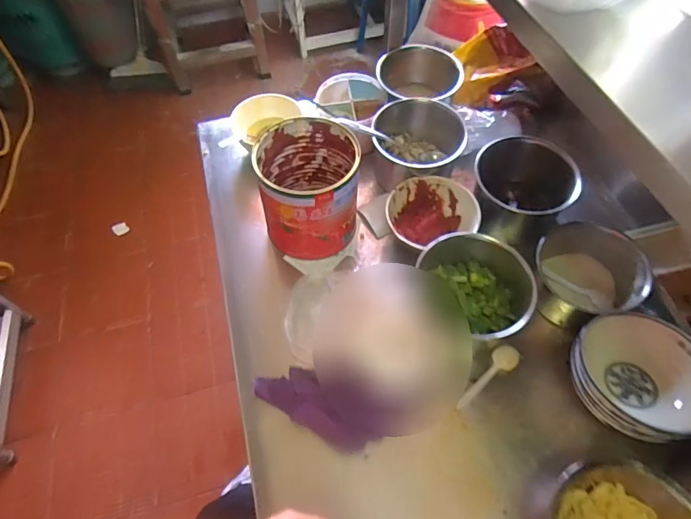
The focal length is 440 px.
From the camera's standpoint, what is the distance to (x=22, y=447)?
1.213 m

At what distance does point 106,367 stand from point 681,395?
142.5 cm

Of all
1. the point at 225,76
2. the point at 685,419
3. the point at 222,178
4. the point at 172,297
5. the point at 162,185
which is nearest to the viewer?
the point at 685,419

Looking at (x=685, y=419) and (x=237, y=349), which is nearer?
(x=685, y=419)

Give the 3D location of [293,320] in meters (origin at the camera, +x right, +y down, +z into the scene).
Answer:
(-0.076, 0.090, 0.645)

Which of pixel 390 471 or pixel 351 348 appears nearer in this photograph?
pixel 390 471

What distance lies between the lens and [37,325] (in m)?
1.454

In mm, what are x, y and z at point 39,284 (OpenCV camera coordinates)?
(-1049, 84, 1497)

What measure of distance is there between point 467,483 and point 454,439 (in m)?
0.053

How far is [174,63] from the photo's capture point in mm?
1897

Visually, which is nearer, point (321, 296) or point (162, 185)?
point (321, 296)

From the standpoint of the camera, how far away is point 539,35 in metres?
0.435

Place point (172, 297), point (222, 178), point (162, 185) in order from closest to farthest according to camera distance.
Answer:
point (222, 178) < point (172, 297) < point (162, 185)

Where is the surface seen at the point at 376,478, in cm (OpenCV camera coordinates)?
(3.9, 28.0, 55.9)

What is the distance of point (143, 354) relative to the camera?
4.615 feet

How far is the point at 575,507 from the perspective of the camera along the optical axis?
51.8 cm

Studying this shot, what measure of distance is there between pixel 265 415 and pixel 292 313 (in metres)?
0.144

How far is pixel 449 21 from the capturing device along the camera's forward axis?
1689mm

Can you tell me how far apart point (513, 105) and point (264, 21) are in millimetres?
1684

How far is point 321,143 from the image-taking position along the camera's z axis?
69.7 centimetres

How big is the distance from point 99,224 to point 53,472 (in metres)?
0.849

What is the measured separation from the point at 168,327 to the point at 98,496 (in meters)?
0.503

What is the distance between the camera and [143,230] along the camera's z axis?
1668 mm
